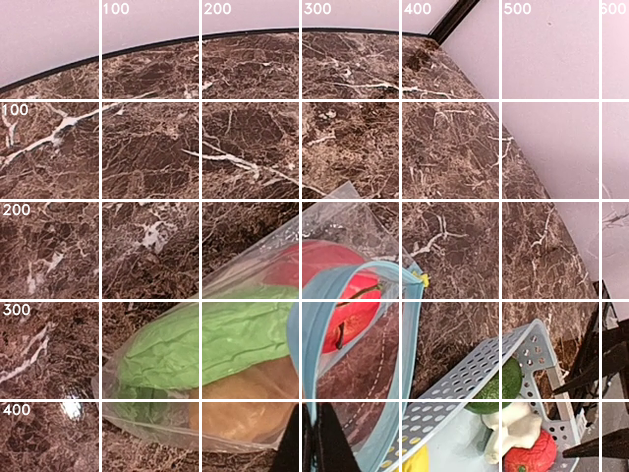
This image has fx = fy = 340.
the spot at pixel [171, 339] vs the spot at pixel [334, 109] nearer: the spot at pixel [171, 339]
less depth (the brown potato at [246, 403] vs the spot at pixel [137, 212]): the brown potato at [246, 403]
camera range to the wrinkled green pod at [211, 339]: 15.0 centimetres
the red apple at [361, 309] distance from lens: 22.2 centimetres
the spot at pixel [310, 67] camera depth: 43.2 centimetres
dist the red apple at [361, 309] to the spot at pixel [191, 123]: 25.2 centimetres
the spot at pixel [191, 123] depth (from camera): 32.6 centimetres
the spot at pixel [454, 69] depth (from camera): 62.5 centimetres
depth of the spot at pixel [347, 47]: 49.0 centimetres
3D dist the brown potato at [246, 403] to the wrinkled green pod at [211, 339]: 4.4 centimetres
